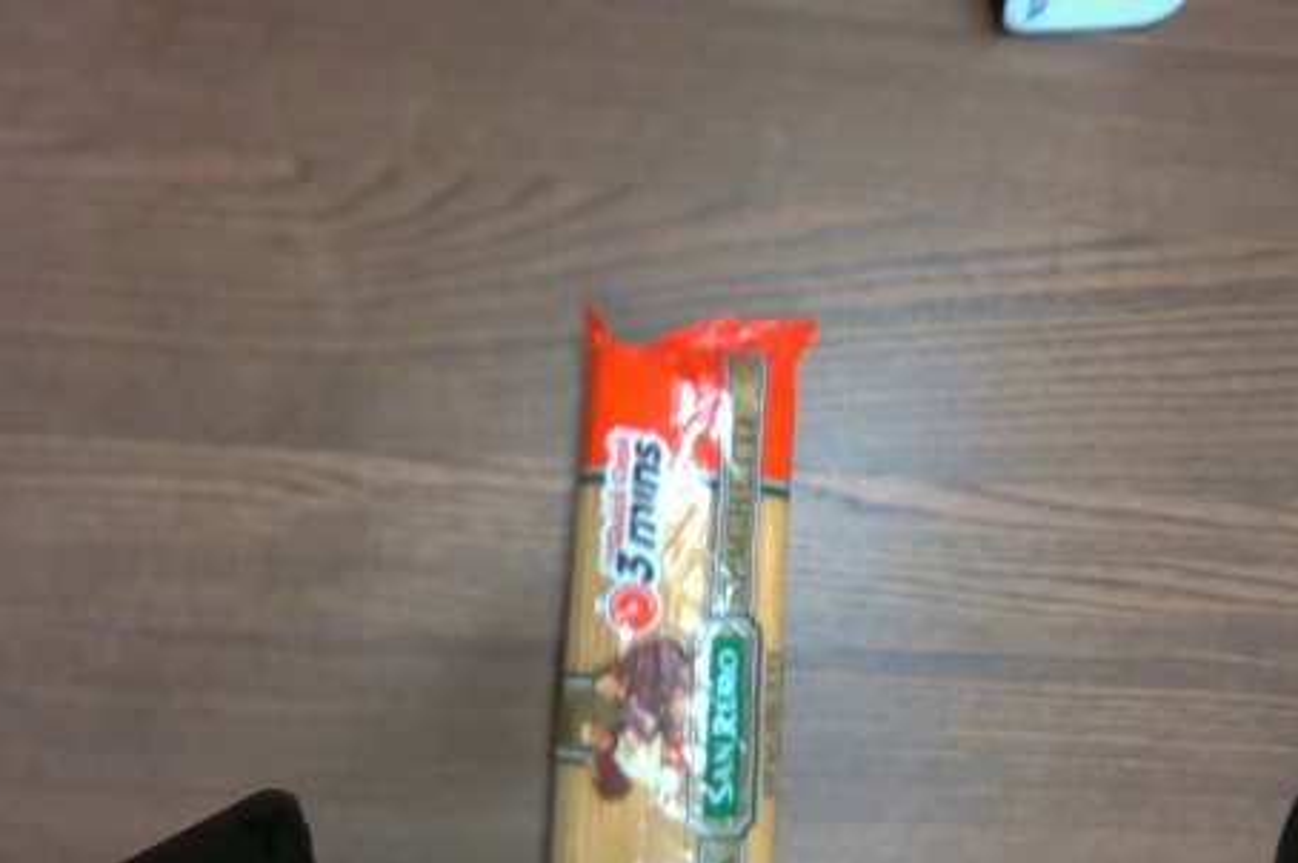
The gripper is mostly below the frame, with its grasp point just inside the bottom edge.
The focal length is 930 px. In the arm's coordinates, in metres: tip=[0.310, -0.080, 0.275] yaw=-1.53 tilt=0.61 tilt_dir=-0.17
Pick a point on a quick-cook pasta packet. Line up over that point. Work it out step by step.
Quick-cook pasta packet: at (670, 701)
Where the gripper would land: (674, 698)
Error right in the picture ≈ -0.001 m
Error up in the picture ≈ -0.001 m
Picture right, in the arm's axes = (cos(yaw), sin(yaw)) = (cos(-1.53), sin(-1.53)) = (0.041, -0.999)
Picture up, in the arm's axes = (-sin(yaw), cos(yaw)) = (0.999, 0.041)
Move = error right × picture right + error up × picture up = -0.001 × (0.041, -0.999) + (-0.001) × (0.999, 0.041) = (-0.001, 0.001) m
New position = tip + move = (0.310, -0.080) + (-0.001, 0.001) = (0.309, -0.079) m
Length of the move = √((-0.001)² + 0.001²) = 0.001 m
Already lined up (within 0.02 m)? 0.001 < 0.02, so yes
